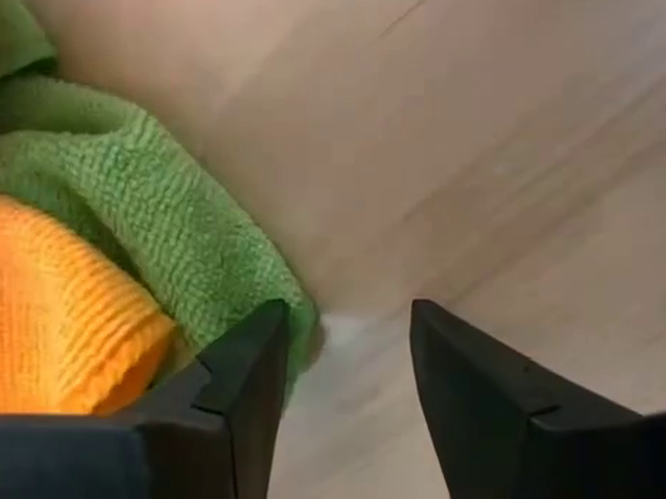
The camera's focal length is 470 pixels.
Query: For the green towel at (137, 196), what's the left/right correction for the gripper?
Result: Left by 4.8cm
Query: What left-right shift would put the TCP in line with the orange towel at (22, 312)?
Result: Left by 6.9cm
